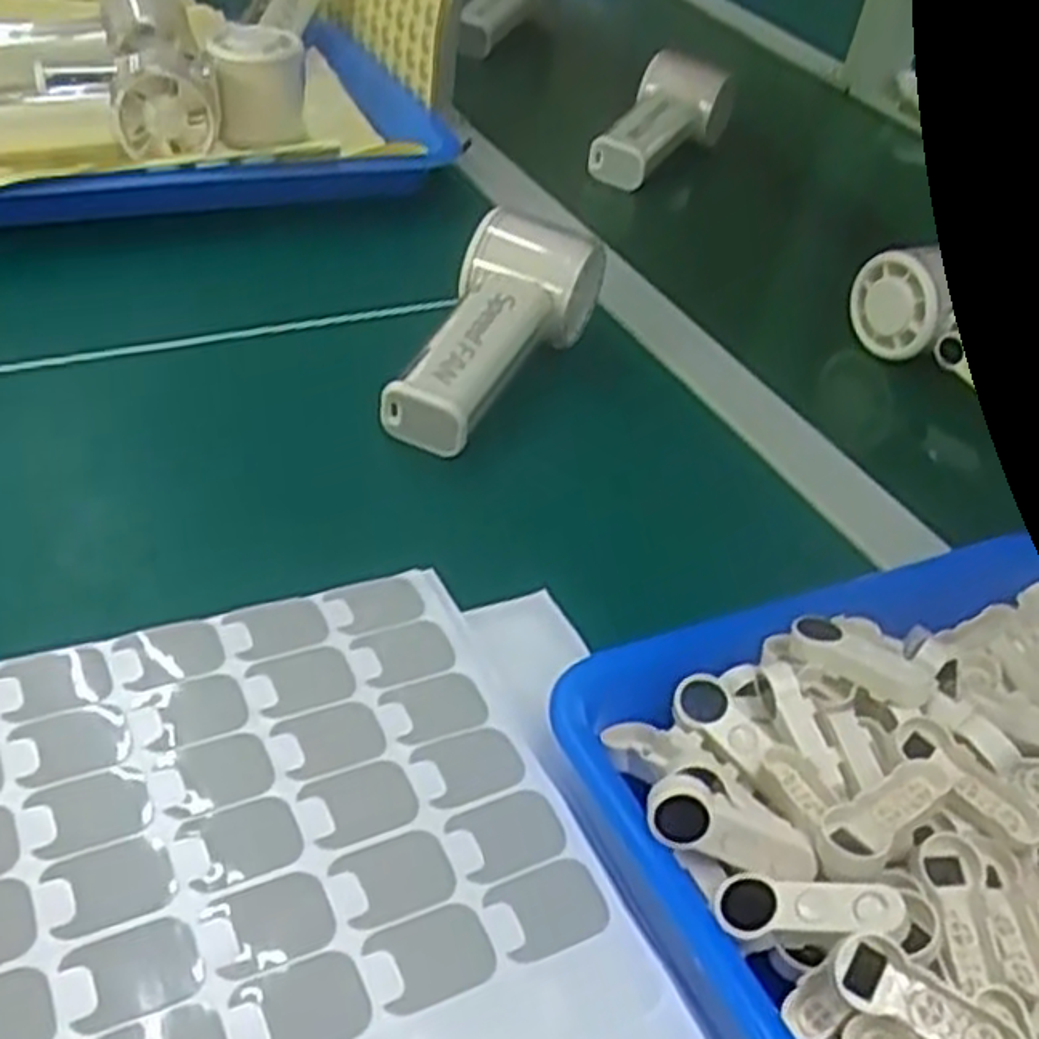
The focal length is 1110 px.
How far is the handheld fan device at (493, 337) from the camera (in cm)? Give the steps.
Endpoints: (560, 227), (428, 453)
Actual size ≈ 12.3 cm
Apparent size = sqrt((560 - 428)^2 + (453 - 227)^2) = 262 px
Depth = focal length * actual size / apparent size = 1110 * 12.3 / 262 = 52.1 cm
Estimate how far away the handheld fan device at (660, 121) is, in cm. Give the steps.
Endpoints: (711, 65), (620, 190)
Actual size ≈ 11.0 cm
Apparent size = sqrt((711 - 620)^2 + (190 - 65)^2) = 155 px
Depth = focal length * actual size / apparent size = 1110 * 11.0 / 155 = 78.8 cm
